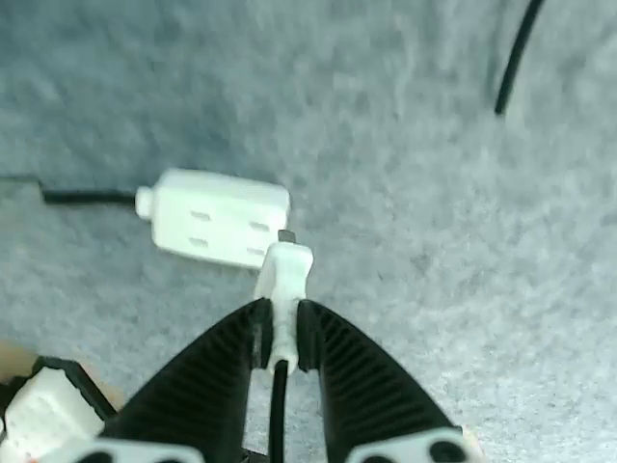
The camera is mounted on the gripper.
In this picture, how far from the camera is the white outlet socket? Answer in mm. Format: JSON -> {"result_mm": 160}
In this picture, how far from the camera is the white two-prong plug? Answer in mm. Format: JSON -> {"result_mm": 139}
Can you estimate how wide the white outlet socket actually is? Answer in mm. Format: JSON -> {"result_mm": 33}
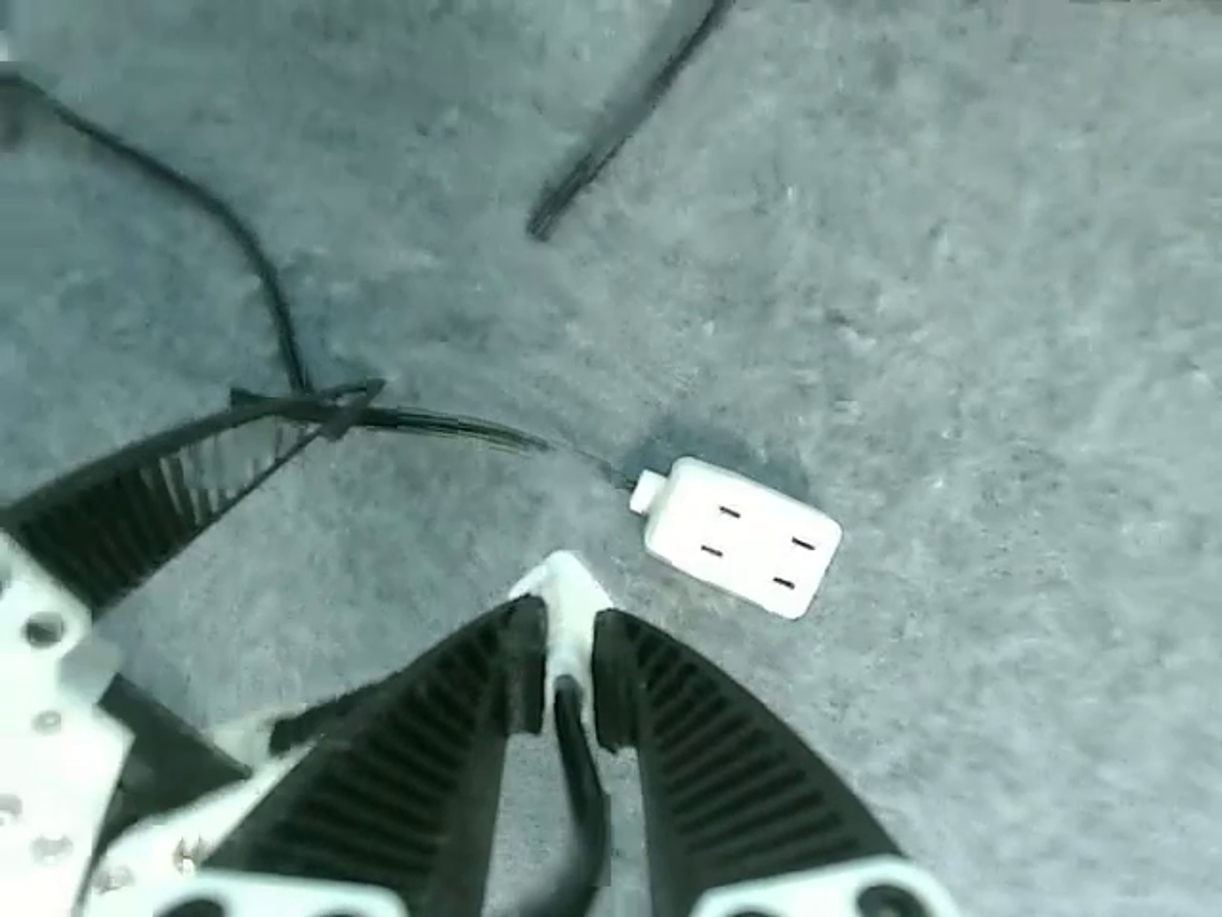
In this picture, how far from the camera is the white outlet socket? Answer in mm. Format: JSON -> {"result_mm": 230}
